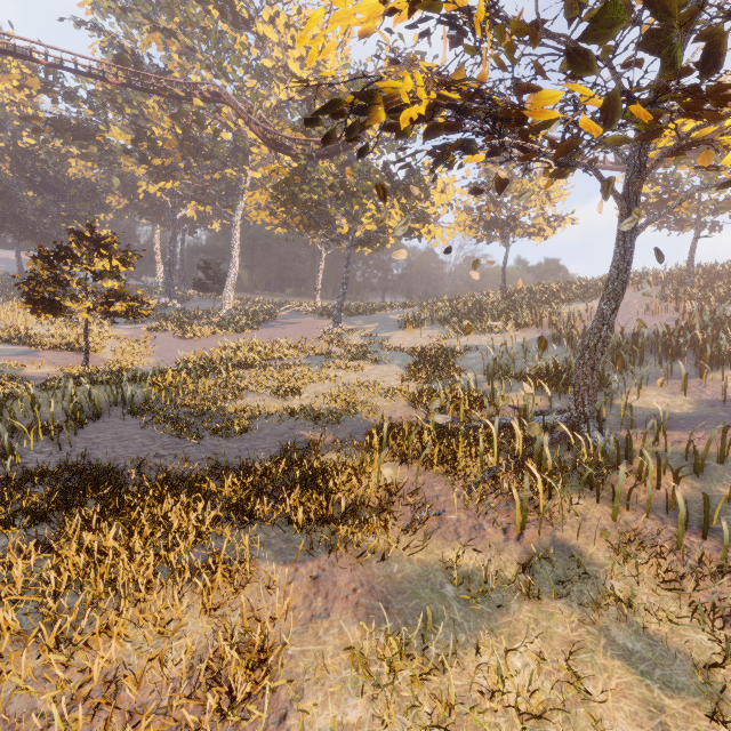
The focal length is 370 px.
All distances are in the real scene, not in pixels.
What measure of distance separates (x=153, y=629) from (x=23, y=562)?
3211mm

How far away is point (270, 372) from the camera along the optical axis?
18234mm

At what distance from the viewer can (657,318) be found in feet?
67.1

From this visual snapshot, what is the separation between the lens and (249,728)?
12.2ft

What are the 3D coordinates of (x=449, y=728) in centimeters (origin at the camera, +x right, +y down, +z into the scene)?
(84, 363, 366)

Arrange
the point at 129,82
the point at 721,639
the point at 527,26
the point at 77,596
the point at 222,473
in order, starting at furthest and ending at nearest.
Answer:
1. the point at 129,82
2. the point at 222,473
3. the point at 77,596
4. the point at 721,639
5. the point at 527,26

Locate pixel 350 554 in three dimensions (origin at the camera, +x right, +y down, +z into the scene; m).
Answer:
(-0.24, 2.97, 5.74)

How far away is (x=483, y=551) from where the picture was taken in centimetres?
592

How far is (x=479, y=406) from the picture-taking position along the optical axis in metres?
11.2

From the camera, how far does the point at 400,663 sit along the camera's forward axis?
4293mm

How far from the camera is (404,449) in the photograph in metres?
8.88

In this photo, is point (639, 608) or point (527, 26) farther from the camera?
point (639, 608)

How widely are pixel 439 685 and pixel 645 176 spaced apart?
874 centimetres

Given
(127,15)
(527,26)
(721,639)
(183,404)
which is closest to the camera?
(527,26)

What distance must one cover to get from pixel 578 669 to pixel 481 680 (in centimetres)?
110

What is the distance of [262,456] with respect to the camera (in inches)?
373

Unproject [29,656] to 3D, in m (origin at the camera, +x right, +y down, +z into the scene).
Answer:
(-4.22, 3.65, 4.59)

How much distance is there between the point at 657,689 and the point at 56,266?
24.7 metres

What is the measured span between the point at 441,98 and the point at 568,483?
287 inches

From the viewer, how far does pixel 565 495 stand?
23.5ft

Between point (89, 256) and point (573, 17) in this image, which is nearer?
point (573, 17)

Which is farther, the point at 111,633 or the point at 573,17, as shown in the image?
the point at 573,17

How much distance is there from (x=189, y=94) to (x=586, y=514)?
42485mm
